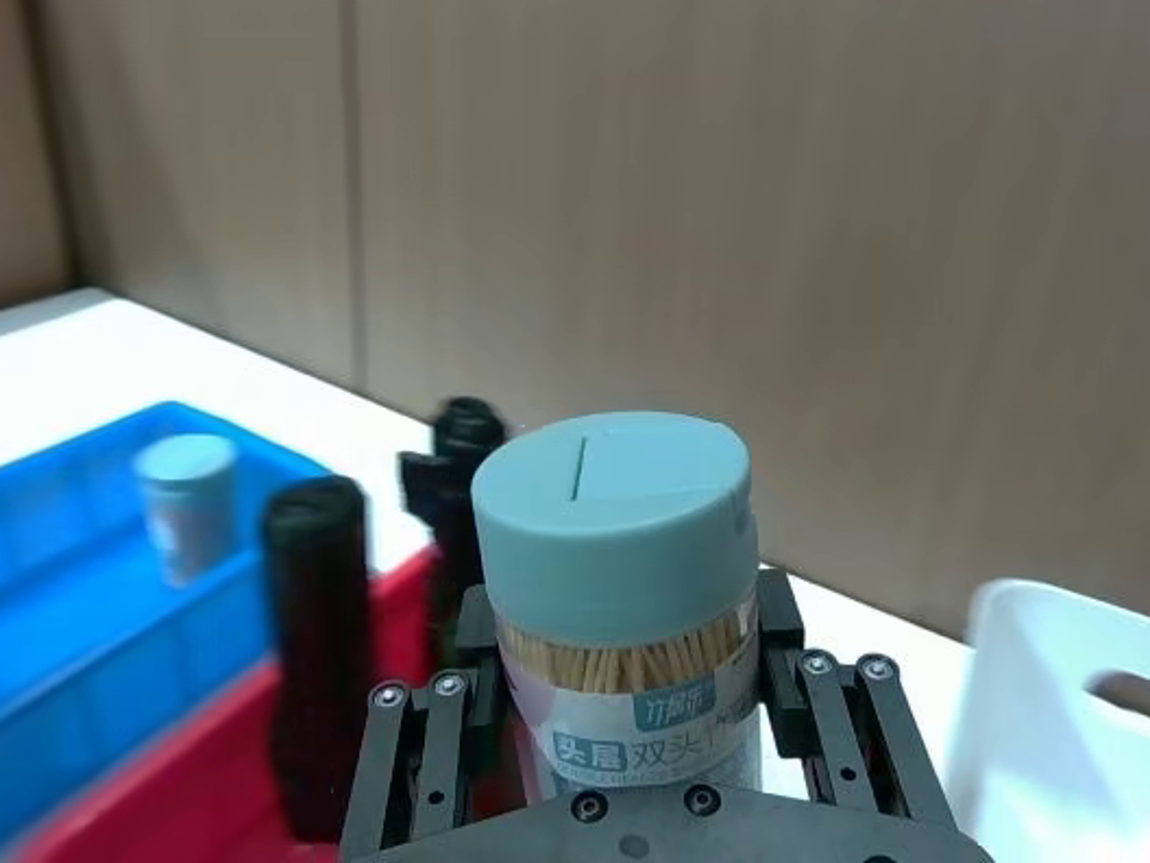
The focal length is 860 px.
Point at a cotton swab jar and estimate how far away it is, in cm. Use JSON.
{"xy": [615, 515], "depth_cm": 12.2}
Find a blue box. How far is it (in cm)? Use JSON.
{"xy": [77, 585], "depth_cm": 50.2}
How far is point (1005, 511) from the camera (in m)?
0.486
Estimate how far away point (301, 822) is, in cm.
36.3
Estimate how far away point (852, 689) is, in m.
0.138
